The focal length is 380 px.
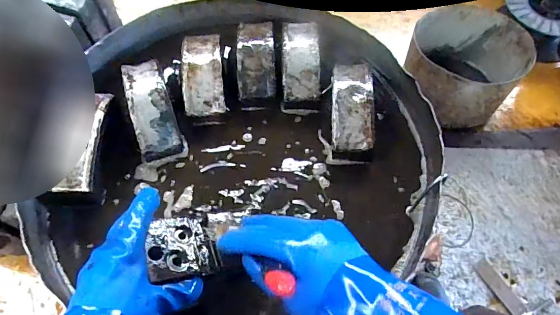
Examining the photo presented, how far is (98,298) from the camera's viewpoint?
1.184ft

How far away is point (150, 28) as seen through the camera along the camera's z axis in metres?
0.664

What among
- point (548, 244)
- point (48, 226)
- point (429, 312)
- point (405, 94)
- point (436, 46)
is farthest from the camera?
point (436, 46)

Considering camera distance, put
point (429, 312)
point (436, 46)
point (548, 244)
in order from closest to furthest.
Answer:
point (429, 312) → point (548, 244) → point (436, 46)

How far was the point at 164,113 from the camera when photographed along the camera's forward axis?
559 mm

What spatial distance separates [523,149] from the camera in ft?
3.127

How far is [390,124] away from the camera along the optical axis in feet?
2.020

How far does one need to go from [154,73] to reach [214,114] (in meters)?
0.115

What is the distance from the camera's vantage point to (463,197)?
35.53 inches

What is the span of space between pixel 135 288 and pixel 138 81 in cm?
33.0

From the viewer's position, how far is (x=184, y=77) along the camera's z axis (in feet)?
1.924

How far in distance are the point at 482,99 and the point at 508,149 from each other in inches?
6.60

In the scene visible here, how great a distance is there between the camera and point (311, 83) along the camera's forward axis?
0.587m

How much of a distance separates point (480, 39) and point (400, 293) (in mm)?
957

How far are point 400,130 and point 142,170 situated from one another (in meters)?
0.408

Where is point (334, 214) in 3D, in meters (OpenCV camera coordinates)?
(0.077, 0.080, 0.533)

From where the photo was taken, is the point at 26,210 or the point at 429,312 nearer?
the point at 429,312

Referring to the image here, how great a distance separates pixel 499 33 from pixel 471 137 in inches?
11.67

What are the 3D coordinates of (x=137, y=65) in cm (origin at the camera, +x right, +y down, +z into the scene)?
(-23.4, -15.0, 61.7)

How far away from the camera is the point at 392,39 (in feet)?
3.826

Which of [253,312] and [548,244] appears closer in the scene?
[253,312]

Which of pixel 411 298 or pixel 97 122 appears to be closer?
pixel 411 298

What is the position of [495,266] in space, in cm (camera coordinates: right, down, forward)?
(47.7, 24.2, 83.6)
